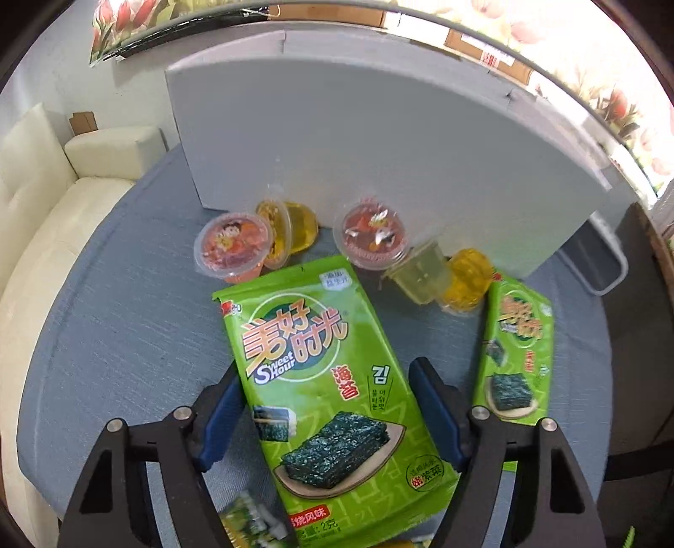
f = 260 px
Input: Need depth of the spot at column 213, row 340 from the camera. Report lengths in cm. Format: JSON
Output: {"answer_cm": 13.9}
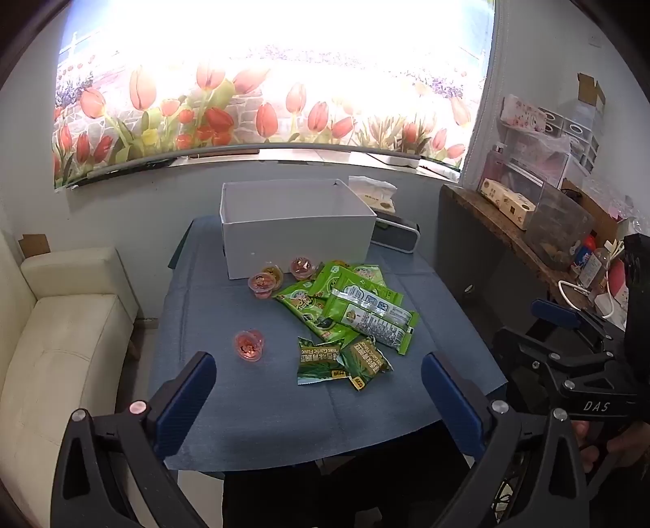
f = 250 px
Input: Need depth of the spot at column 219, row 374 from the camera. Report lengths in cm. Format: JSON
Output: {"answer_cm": 31.0}
